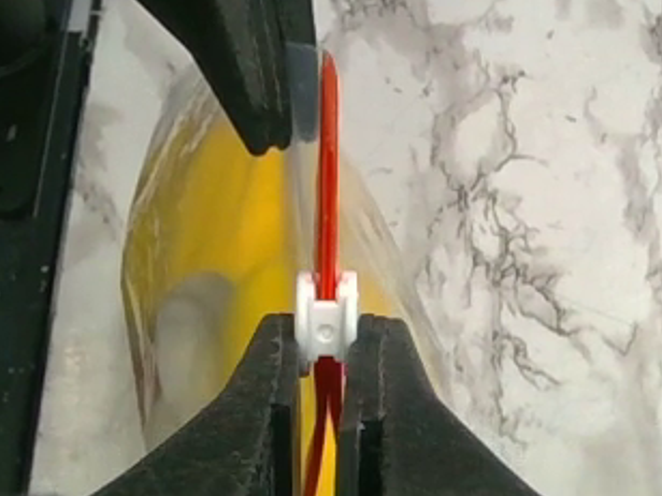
Q: Work out how far pixel column 114, row 235 is from the camera's viewpoint.
A: 0.423 meters
Q: What distance separates pixel column 110, row 406 from the camera?
A: 0.387 meters
Q: Camera-wise, pixel column 65, row 243 or pixel column 476, row 490, which is closer?
A: Pixel column 476, row 490
Q: Guess how far pixel column 72, row 394 is from the lens.
A: 0.389 meters
Q: What depth does the camera see pixel column 632, row 479 at?
A: 0.384 meters
Q: In this image, is pixel column 407, row 228 over 0.76 meters away from the camera? (yes/no)
A: No
